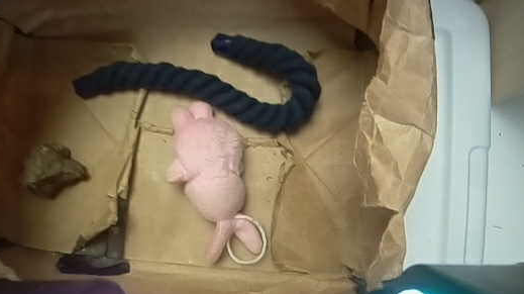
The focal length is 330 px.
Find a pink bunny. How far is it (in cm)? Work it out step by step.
Position in the image: (209, 177)
Edge pixels: (194, 102), (223, 252)
Apparent span = sqrt((223 - 194)**2 + (252 - 102)**2) = 153 px
Physical span ~ 10.0 cm
Depth = focal length * physical span / apparent span = 330 * 10.0 / 153 = 21.6 cm
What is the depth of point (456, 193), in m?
0.221
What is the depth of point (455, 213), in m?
0.221
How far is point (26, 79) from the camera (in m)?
0.235
